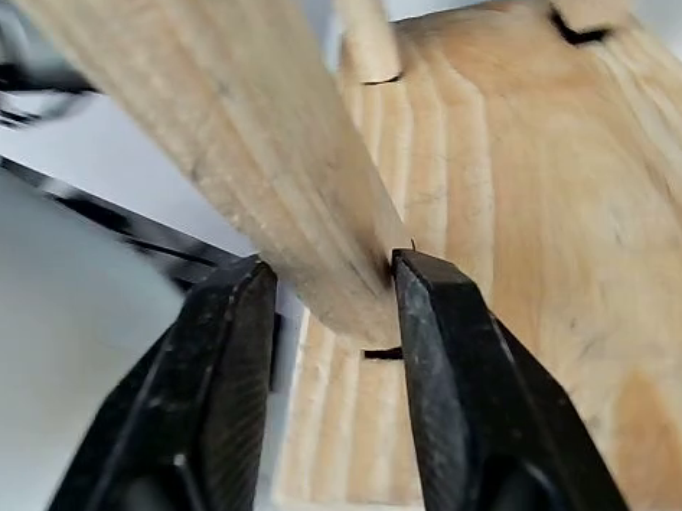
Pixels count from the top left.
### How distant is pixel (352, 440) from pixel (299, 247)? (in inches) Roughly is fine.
about 3 inches

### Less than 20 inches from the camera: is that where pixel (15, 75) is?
yes

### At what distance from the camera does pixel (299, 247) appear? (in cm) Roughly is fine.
about 8 centimetres

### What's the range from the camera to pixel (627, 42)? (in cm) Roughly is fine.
about 18 centimetres

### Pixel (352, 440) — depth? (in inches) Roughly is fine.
about 5 inches

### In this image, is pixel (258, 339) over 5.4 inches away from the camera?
no

